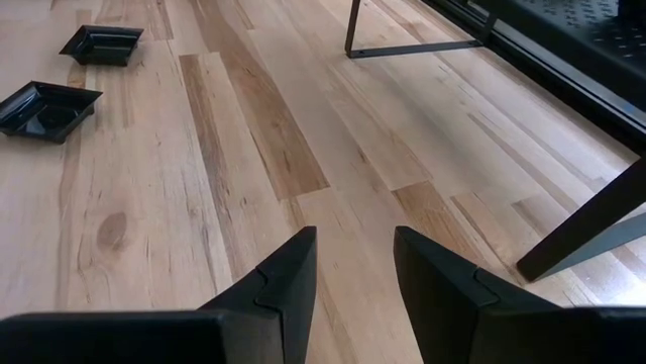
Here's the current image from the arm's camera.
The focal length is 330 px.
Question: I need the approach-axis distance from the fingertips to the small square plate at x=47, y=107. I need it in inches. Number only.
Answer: 7.3

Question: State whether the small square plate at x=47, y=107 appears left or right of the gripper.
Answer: left

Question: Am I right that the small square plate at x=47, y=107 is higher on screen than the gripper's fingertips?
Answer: yes

